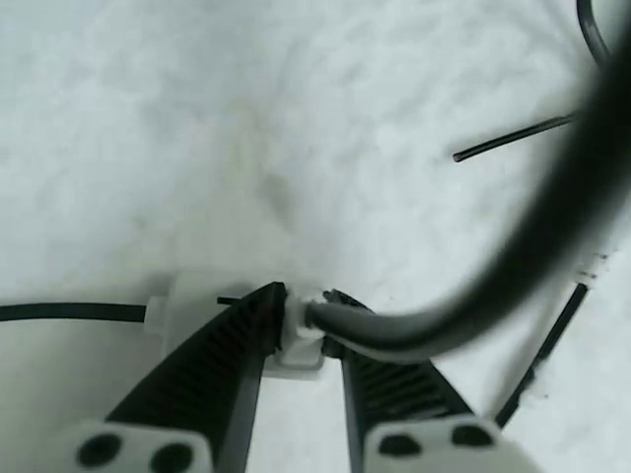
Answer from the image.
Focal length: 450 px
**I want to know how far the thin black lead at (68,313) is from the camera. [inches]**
5.6in

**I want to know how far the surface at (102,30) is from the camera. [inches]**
6.3in

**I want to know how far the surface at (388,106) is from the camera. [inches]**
6.3in

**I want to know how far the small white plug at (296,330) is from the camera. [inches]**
4.7in

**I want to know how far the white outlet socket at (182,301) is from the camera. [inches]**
5.6in

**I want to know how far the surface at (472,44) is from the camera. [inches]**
6.5in

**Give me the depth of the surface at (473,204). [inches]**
6.1in

